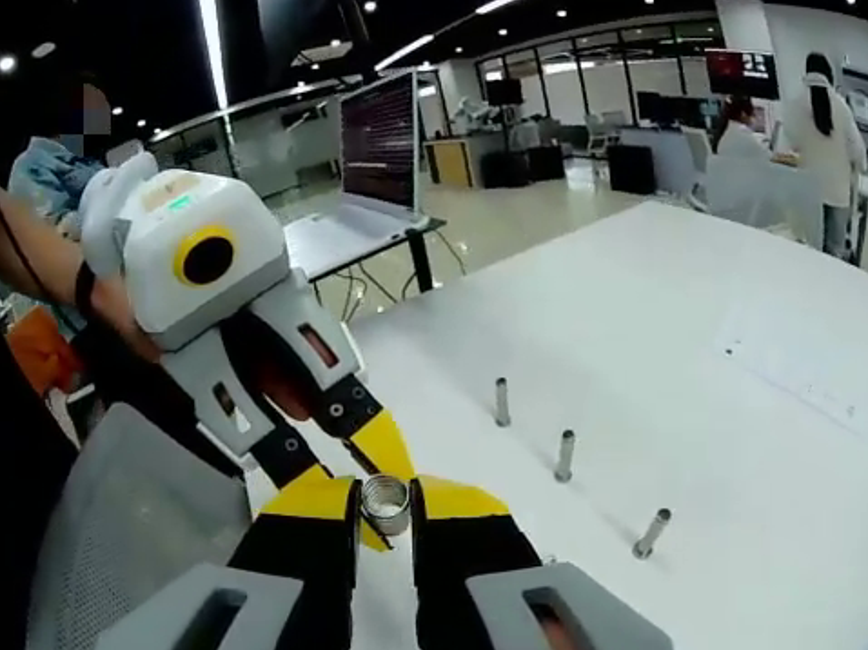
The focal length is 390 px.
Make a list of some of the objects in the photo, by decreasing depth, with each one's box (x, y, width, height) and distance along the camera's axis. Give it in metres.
black monitor: [487, 78, 36, 29], 4.477 m
gray mesh chair: [587, 113, 23, 45], 4.362 m
black monitor: [636, 91, 32, 32], 3.580 m
laptop: [285, 73, 144, 205], 0.680 m
black monitor: [340, 73, 79, 139], 0.611 m
metal bolt: [554, 428, 22, 55], 0.288 m
metal bolt: [632, 508, 40, 51], 0.199 m

